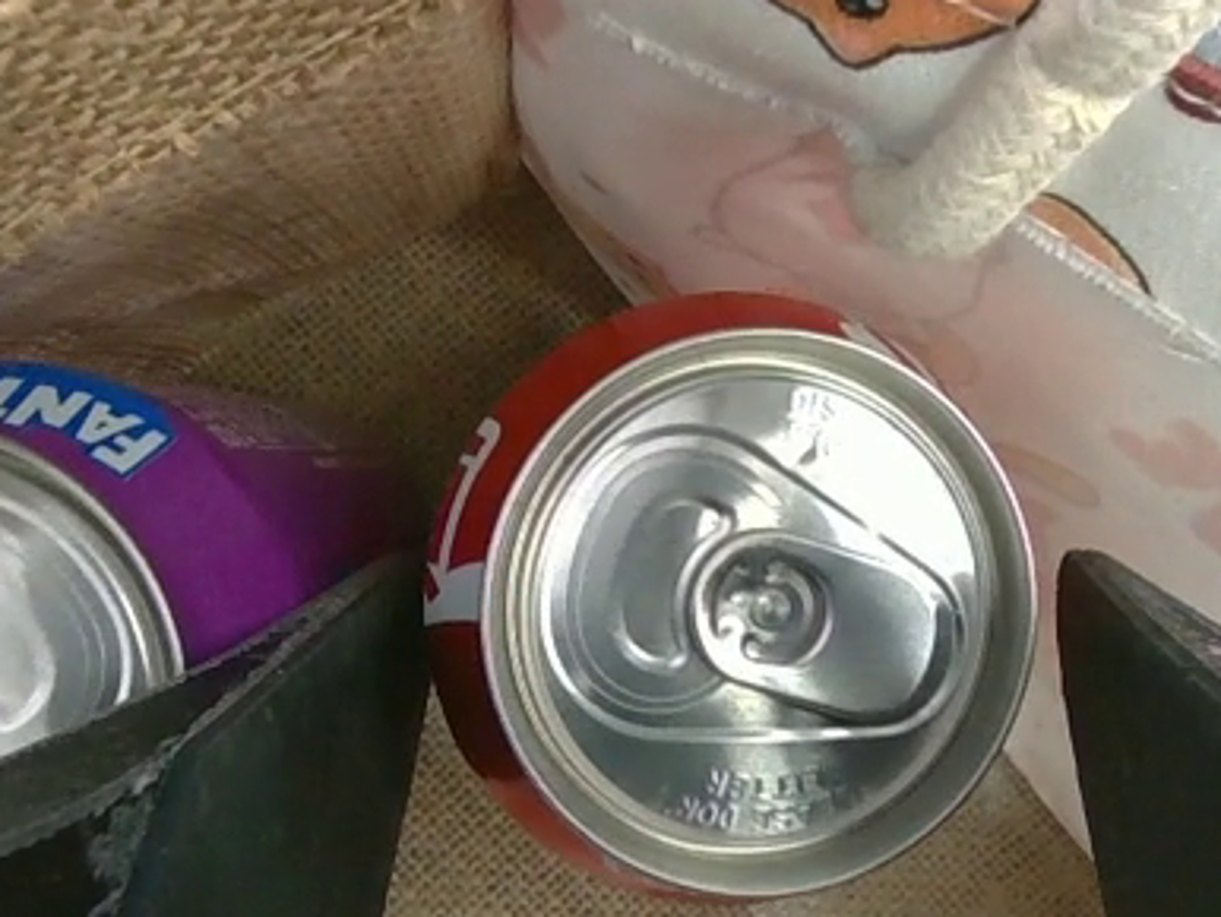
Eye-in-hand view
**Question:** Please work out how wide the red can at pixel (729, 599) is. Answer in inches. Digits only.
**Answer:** 2.3

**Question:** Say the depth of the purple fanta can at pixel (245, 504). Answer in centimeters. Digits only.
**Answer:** 11.6

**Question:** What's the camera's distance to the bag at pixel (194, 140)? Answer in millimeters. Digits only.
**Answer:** 102

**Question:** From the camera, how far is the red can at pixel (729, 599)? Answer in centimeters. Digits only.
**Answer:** 11.6

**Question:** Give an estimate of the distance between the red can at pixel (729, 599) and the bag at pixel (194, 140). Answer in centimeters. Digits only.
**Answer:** 6.1

